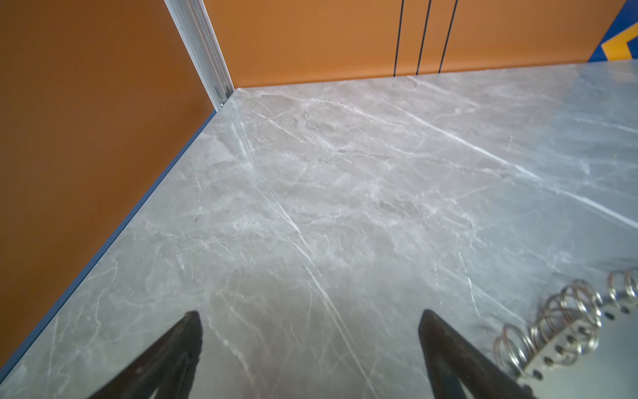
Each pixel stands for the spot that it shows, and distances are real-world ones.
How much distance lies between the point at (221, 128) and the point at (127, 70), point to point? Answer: 12.6 centimeters
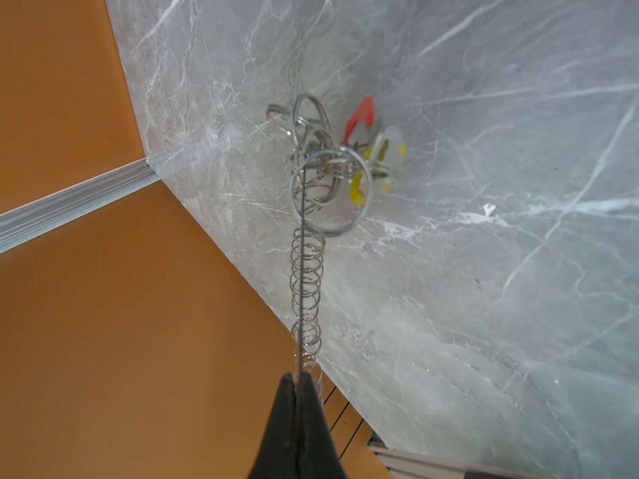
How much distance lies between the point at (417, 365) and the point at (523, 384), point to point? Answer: 9.2 centimeters
